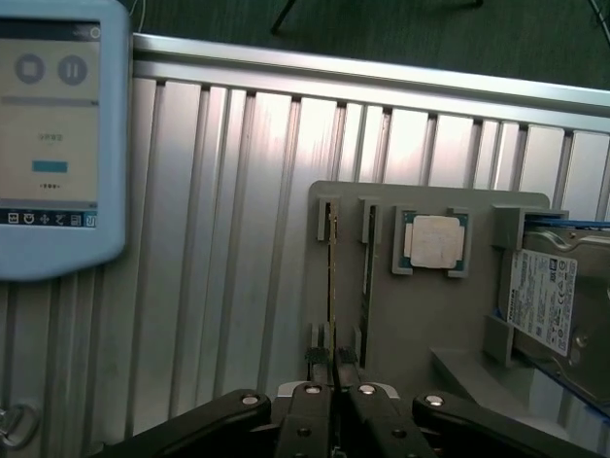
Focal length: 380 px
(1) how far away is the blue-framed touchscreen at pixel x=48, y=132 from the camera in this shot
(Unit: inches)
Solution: 12.1 in
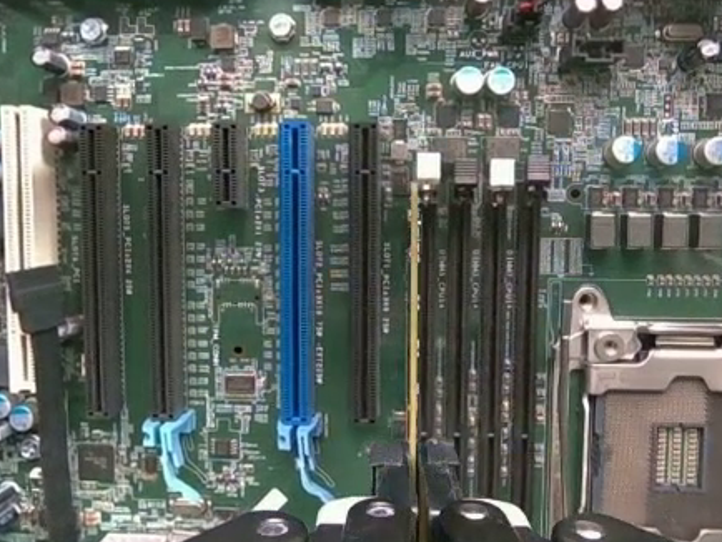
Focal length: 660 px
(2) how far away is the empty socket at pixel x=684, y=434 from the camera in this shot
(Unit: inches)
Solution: 7.9 in
